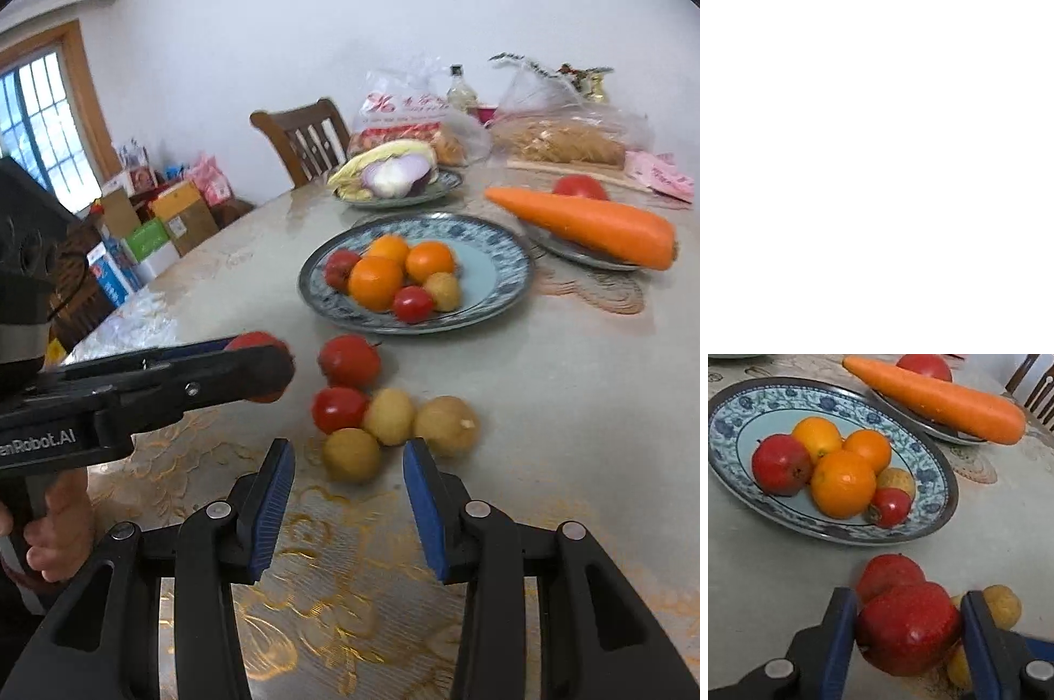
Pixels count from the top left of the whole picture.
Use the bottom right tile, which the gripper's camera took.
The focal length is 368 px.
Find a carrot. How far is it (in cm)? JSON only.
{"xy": [939, 402], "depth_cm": 32.3}
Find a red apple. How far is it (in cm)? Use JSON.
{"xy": [908, 636], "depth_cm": 10.2}
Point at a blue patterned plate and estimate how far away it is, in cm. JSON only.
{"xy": [728, 420], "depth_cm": 21.6}
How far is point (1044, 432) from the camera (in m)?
0.589
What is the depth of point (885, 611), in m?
0.106
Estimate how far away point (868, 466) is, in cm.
19.8
